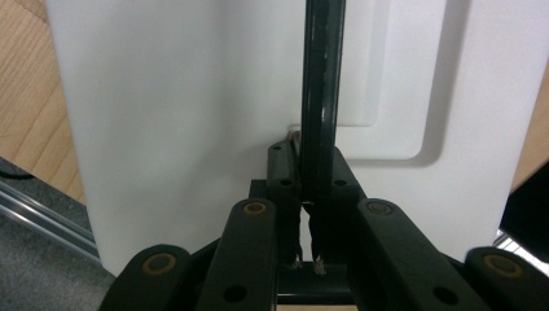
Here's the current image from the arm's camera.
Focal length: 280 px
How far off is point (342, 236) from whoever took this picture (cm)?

I'd estimate 8 centimetres.

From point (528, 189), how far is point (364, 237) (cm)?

~18 centimetres

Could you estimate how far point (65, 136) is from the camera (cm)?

Roughly 15 centimetres from the viewpoint.

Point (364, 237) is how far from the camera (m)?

Roughly 0.07 metres from the viewpoint.

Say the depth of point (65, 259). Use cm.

That's 87 centimetres.

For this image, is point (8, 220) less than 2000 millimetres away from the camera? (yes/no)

Yes

